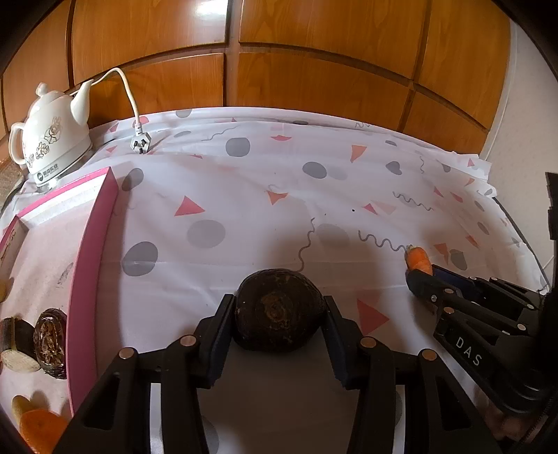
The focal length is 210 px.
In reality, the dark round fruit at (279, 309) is four centimetres wide.
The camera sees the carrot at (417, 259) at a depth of fifteen centimetres.
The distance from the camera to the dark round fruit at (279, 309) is ten centimetres.
